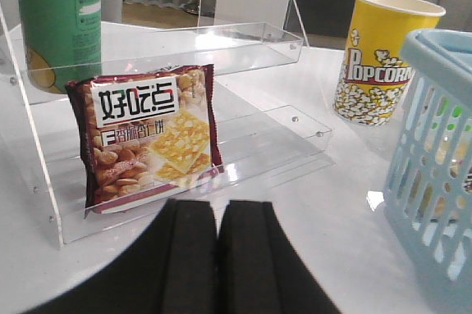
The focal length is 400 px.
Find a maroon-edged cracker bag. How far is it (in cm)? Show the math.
Location: (149, 142)
Opposite edges: (138, 73), (159, 197)
Apparent size = √((159 - 138)² + (197 - 73)²) = 126 px
Physical size ≈ 12.0 cm
Distance from the camera = focal length · physical size / apparent size = 400 · 12.0 / 126 = 38.1 cm
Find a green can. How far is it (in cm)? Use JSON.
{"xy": [60, 19], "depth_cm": 33.1}
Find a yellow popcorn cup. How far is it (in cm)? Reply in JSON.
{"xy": [385, 56], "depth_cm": 55.0}
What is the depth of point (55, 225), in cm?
34.4
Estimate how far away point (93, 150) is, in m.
0.342
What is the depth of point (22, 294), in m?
0.300
